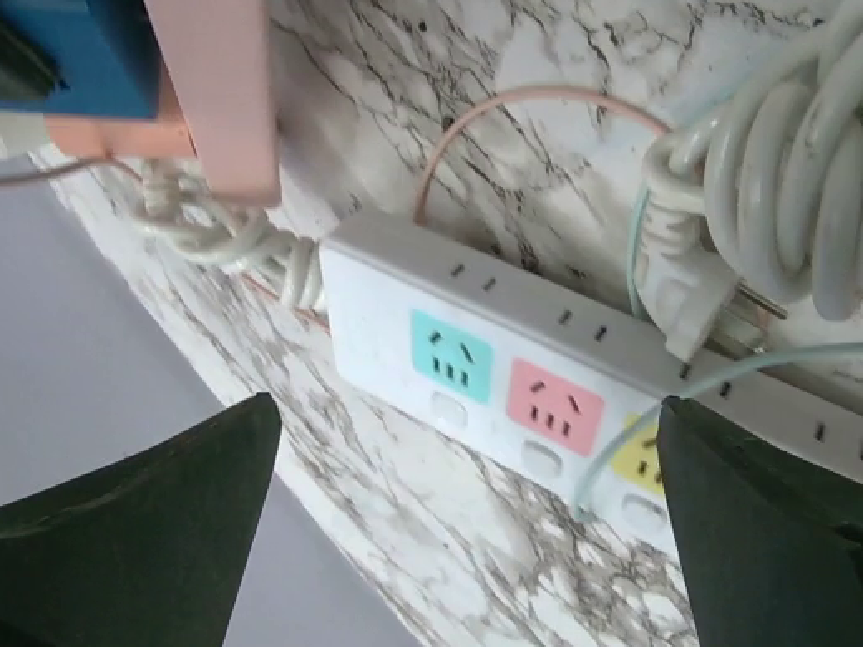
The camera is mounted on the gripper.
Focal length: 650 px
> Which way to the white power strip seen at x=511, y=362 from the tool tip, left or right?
right
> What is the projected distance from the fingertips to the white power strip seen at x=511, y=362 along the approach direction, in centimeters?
4.8
